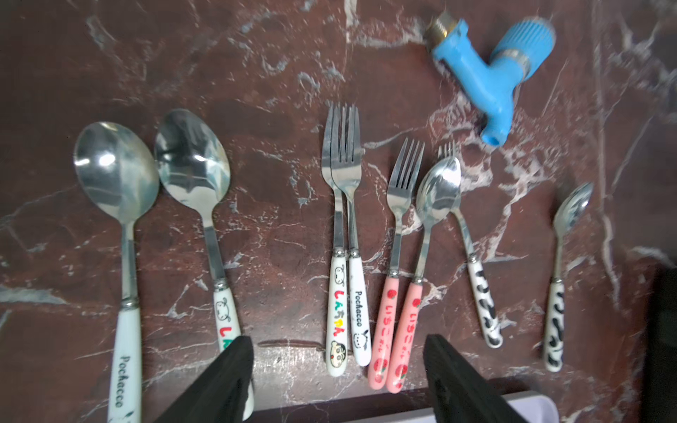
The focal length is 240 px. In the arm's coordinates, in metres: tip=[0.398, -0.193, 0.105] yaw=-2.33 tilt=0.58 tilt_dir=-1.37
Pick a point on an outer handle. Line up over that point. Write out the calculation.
Outer handle: pixel (400, 356)
Spot straight below the gripper: (298, 284)
Gap right in the picture ~ 0.078 m
Gap up in the picture ~ -0.059 m
Picture right, in the arm's axes = (cos(yaw), sin(yaw)) = (cos(-2.33), sin(-2.33)) = (-0.688, -0.725)
Picture up, in the arm's axes = (-sin(yaw), cos(yaw)) = (0.725, -0.688)
Move = gap right * picture right + gap up * picture up = 0.078 * (-0.688, -0.725) + (-0.059) * (0.725, -0.688) = (-0.096, -0.016) m
Target = tip + move = (0.398, -0.193) + (-0.096, -0.016) = (0.302, -0.209) m
Distance to move = sqrt((-0.096)**2 + (-0.016)**2) = 0.097 m
Lined up to begin with (within 0.02 m)? 0.097 >= 0.02, so no
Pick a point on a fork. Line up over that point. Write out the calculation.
Fork: pixel (346, 150)
Spot straight below the gripper: (298, 284)
Gap right in the picture ~ 0.034 m
Gap up in the picture ~ 0.091 m
Picture right, in the arm's axes = (cos(yaw), sin(yaw)) = (cos(-2.33), sin(-2.33)) = (-0.688, -0.725)
Picture up, in the arm's axes = (-sin(yaw), cos(yaw)) = (0.725, -0.688)
Move = gap right * picture right + gap up * picture up = 0.034 * (-0.688, -0.725) + 0.091 * (0.725, -0.688) = (0.043, -0.087) m
Target = tip + move = (0.398, -0.193) + (0.043, -0.087) = (0.441, -0.280) m
Distance to move = sqrt(0.043**2 + (-0.087)**2) = 0.097 m
Lined up to begin with (within 0.02 m)? 0.097 >= 0.02, so no
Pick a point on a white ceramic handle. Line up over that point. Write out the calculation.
White ceramic handle: pixel (125, 367)
Spot straight below the gripper: (298, 284)
Gap right in the picture ~ -0.099 m
Gap up in the picture ~ -0.032 m
Picture right, in the arm's axes = (cos(yaw), sin(yaw)) = (cos(-2.33), sin(-2.33)) = (-0.688, -0.725)
Picture up, in the arm's axes = (-sin(yaw), cos(yaw)) = (0.725, -0.688)
Move = gap right * picture right + gap up * picture up = -0.099 * (-0.688, -0.725) + (-0.032) * (0.725, -0.688) = (0.045, 0.094) m
Target = tip + move = (0.398, -0.193) + (0.045, 0.094) = (0.443, -0.099) m
Distance to move = sqrt(0.045**2 + 0.094**2) = 0.104 m
Lined up to begin with (within 0.02 m)? 0.104 >= 0.02, so no
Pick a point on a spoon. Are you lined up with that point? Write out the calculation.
Spoon: pixel (114, 163)
Spot straight below the gripper: (298, 284)
Gap right in the picture ~ -0.099 m
Gap up in the picture ~ 0.073 m
Picture right, in the arm's axes = (cos(yaw), sin(yaw)) = (cos(-2.33), sin(-2.33)) = (-0.688, -0.725)
Picture up, in the arm's axes = (-sin(yaw), cos(yaw)) = (0.725, -0.688)
Move = gap right * picture right + gap up * picture up = -0.099 * (-0.688, -0.725) + 0.073 * (0.725, -0.688) = (0.121, 0.022) m
Target = tip + move = (0.398, -0.193) + (0.121, 0.022) = (0.519, -0.171) m
Distance to move = sqrt(0.121**2 + 0.022**2) = 0.123 m
Lined up (within 0.02 m)? 0.123 >= 0.02, so no
